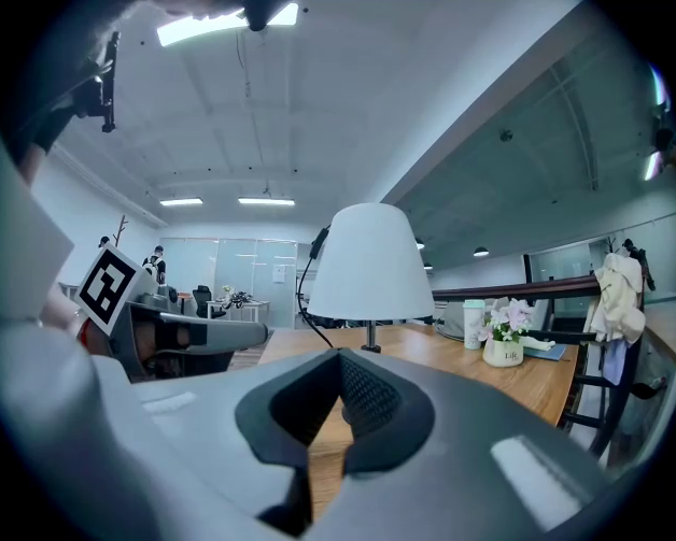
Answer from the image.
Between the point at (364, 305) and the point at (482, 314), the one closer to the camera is the point at (364, 305).
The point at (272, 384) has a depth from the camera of 0.063 m.
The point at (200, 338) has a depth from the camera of 0.114 m.
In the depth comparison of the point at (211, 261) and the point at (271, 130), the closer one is the point at (271, 130).
